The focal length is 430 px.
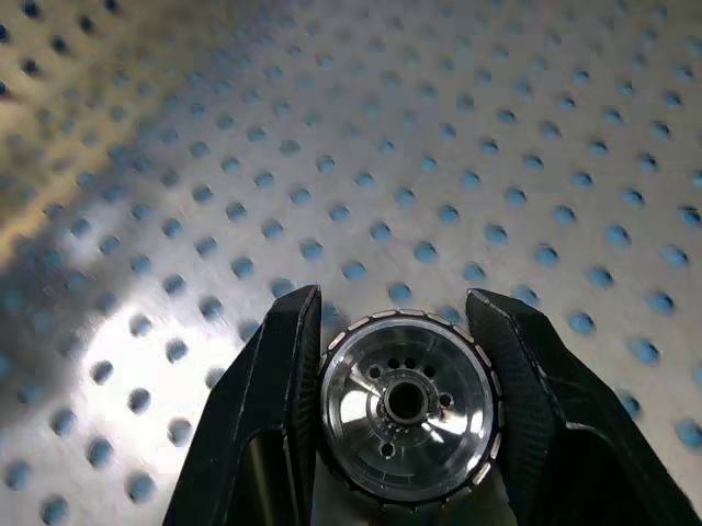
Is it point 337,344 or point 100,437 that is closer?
point 337,344

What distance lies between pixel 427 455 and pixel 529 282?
66 millimetres

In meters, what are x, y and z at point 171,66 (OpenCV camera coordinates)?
(-0.075, -0.086, 0.185)

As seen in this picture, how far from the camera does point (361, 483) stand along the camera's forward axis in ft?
0.26

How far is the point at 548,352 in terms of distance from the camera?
70 millimetres

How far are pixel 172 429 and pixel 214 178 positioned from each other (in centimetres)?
8.5

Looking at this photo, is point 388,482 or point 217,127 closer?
point 388,482

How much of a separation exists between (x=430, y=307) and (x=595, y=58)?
0.13m

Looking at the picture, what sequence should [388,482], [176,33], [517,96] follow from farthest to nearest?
1. [176,33]
2. [517,96]
3. [388,482]

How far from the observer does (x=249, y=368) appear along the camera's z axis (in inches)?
2.69

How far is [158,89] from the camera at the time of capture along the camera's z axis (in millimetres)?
178

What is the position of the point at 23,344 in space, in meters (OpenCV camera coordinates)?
(-0.096, 0.024, 0.127)

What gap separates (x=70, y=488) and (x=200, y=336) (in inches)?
1.88

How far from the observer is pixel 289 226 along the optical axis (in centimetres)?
14.1

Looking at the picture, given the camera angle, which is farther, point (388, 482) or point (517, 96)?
point (517, 96)

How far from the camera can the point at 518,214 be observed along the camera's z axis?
0.445 feet

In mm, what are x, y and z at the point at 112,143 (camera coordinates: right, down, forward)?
(-90, -47, 165)

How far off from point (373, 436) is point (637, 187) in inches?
4.68

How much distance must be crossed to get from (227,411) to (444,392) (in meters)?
0.04

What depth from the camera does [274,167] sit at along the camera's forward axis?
0.15 metres

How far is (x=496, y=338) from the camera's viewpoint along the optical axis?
0.09 m

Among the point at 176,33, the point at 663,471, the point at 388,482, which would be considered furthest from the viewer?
the point at 176,33

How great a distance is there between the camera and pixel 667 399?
10.6cm
